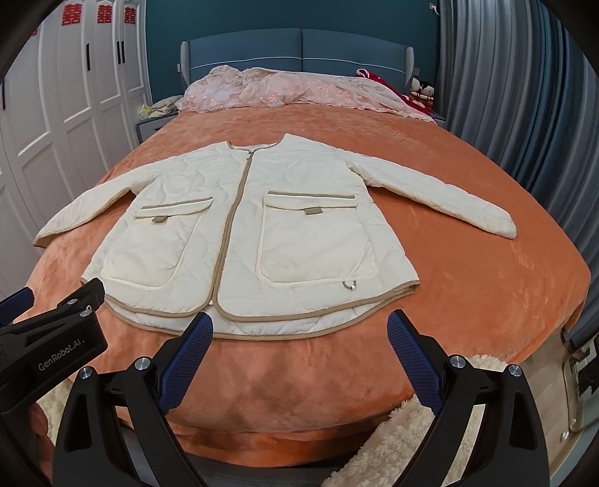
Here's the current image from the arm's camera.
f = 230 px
[request] camera to point (x=308, y=251) distance pls
[centimetres] Round it. Answer in a sentence.
[reply] The depth of point (x=308, y=251) is 31 centimeters.
[request] Which is at a greater distance from the camera, the pink bedding at pixel (x=300, y=90) or point (x=415, y=315)? Answer in a sentence.
[reply] Between the pink bedding at pixel (x=300, y=90) and point (x=415, y=315), the object deeper in the scene is the pink bedding at pixel (x=300, y=90).
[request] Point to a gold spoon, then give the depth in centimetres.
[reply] This photo doesn't show any gold spoon.
